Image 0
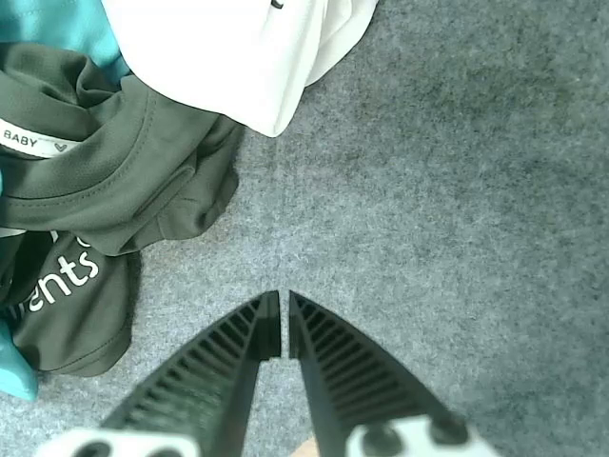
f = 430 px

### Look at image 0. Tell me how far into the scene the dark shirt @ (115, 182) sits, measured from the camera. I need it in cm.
Maybe 20.2cm.

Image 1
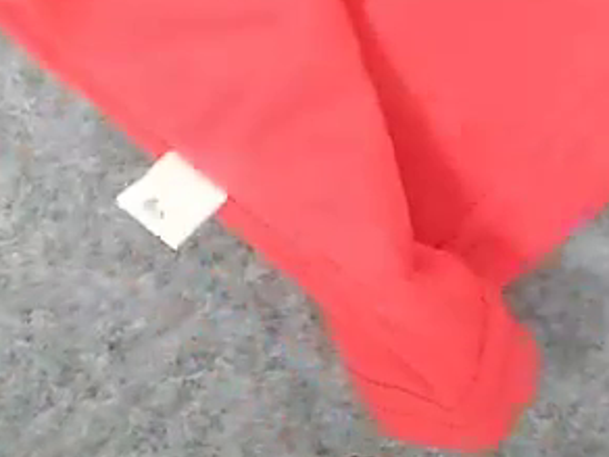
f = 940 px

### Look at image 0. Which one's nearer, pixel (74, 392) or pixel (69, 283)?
Pixel (69, 283), I think.

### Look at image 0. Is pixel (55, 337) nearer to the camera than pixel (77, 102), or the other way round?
Pixel (77, 102).

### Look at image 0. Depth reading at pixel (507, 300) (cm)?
I'd say 23.6cm.

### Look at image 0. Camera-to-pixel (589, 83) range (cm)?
21.1cm or so.

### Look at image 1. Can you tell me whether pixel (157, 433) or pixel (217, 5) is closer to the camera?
Pixel (217, 5), I think.

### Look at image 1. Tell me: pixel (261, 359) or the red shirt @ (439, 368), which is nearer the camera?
It looks like the red shirt @ (439, 368) is nearer.

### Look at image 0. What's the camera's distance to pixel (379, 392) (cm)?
Looks like 8.9cm.

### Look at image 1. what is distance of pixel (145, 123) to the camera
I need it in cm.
Somewhere near 19.9cm.

